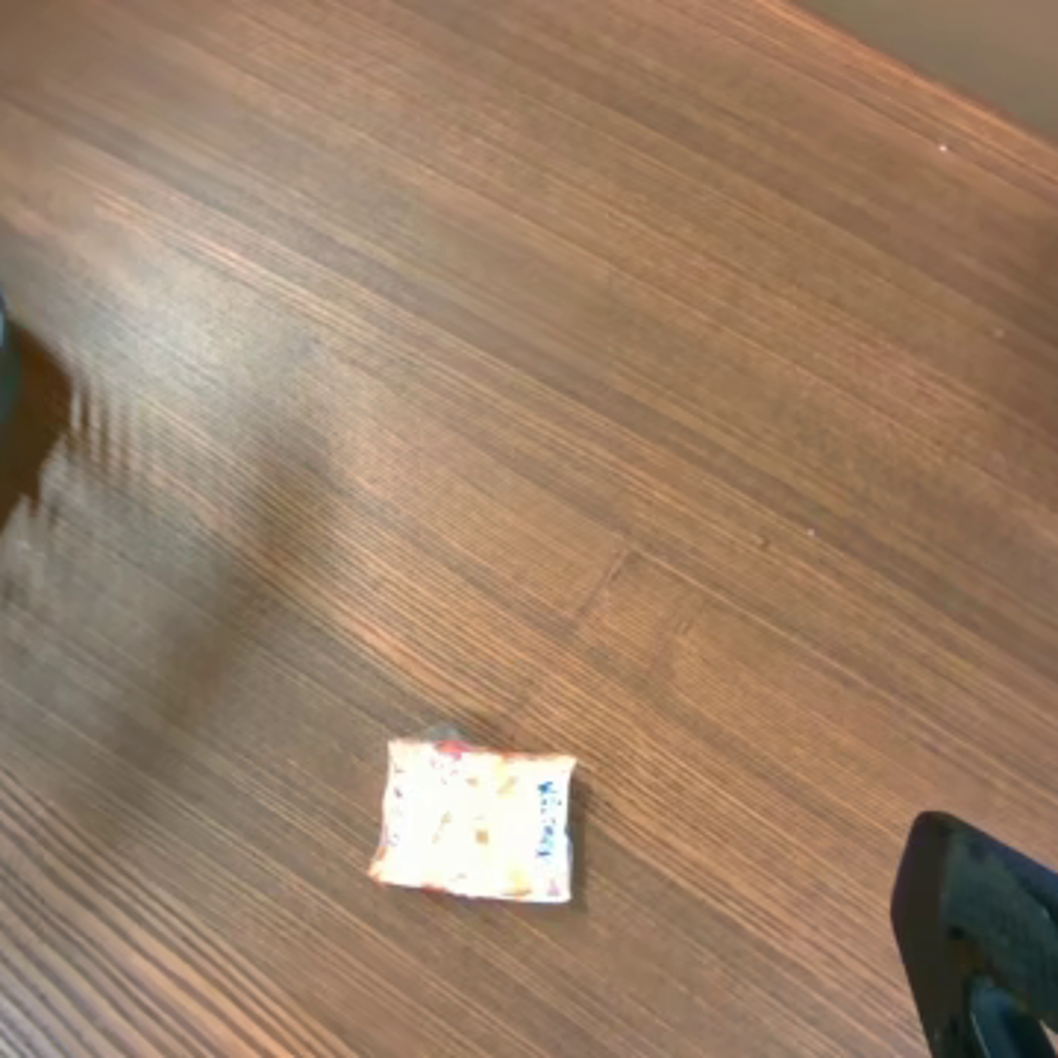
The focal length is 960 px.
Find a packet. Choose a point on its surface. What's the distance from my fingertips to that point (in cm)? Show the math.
Where the fingertips would meet: at (412, 868), depth ≈ 9.5 cm
Packet: at (474, 803), depth ≈ 34.4 cm
Ahead = object depth - fingertip depth = 34.4 - 9.5 = 24.9 cm
Right of the fingertips ≈ 2.0 cm
Down from the fingertips ≈ 6.5 cm
Distance = √(ahead² + right² + down²) = √(24.9² + 2.0² + 6.5²) = 25.8 cm
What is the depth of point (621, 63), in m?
0.468
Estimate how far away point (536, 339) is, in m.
0.429
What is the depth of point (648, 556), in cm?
40.2
